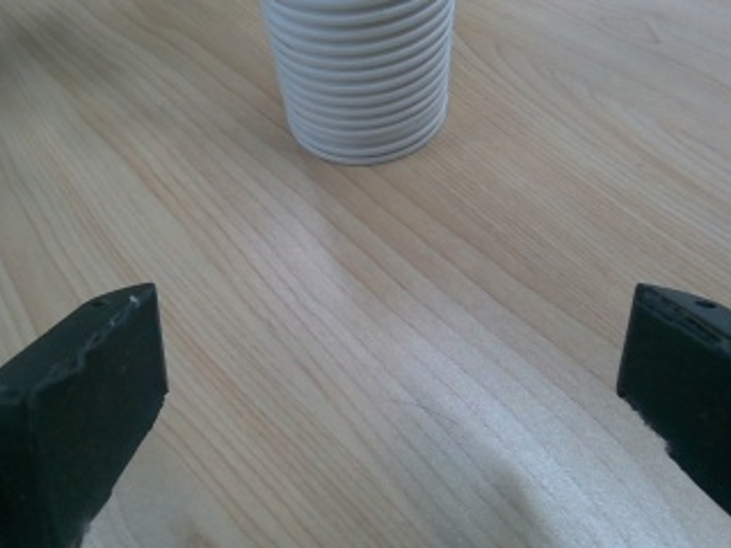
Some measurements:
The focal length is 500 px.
Q: distance camera the spot at pixel (x=604, y=389)
Round it. Reply in plain English.
A: Roughly 15 centimeters from the viewpoint.
Q: From this vantage point, how far off is the spot at pixel (x=238, y=478)? Round it. Reply in plain English.
A: I'd say 15 centimeters.
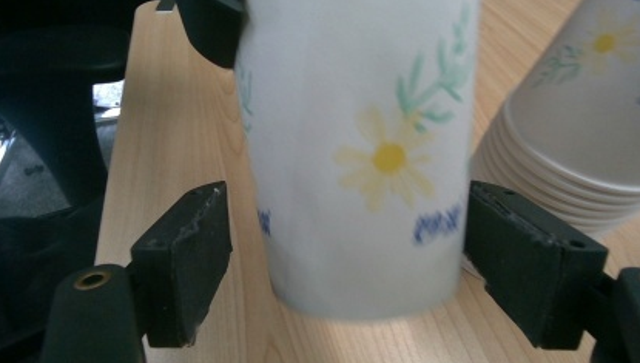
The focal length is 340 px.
Q: distance camera the spot at pixel (x=151, y=68)
Round it. Reply in plain English.
A: Roughly 34 centimeters from the viewpoint.
Q: From this vantage point, how far off is the spot at pixel (x=25, y=132)? Round it. Reply in plain English.
A: I'd say 38 centimeters.
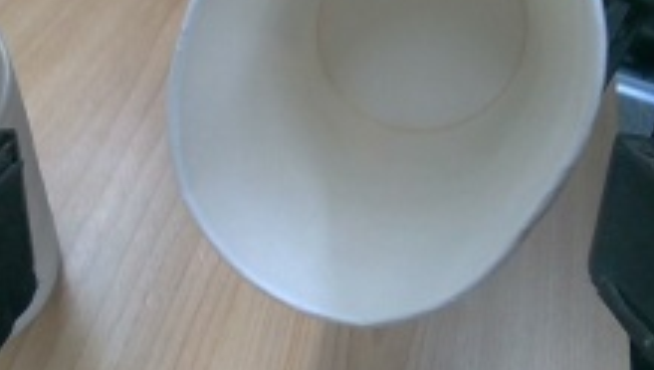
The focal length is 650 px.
Q: distance camera the spot at pixel (x=419, y=338)
Round it. Reply in plain English.
A: Roughly 25 centimeters from the viewpoint.
Q: From this vantage point, how far off is the spot at pixel (x=321, y=368)? Round it. Reply in plain English.
A: I'd say 24 centimeters.
